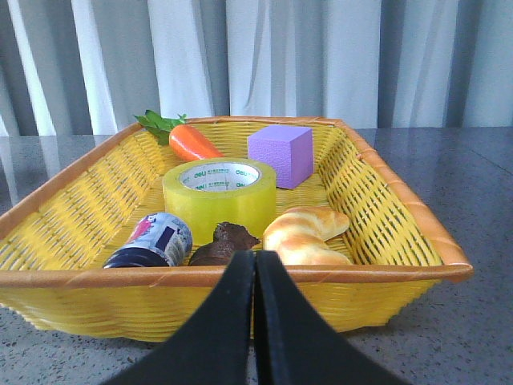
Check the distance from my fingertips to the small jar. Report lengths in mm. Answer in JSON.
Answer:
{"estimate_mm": 180}
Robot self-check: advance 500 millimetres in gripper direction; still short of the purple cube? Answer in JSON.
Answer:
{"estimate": false}
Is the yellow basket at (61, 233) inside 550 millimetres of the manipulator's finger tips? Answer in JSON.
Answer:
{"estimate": true}
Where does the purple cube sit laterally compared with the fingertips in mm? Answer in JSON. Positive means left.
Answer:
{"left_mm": -25}
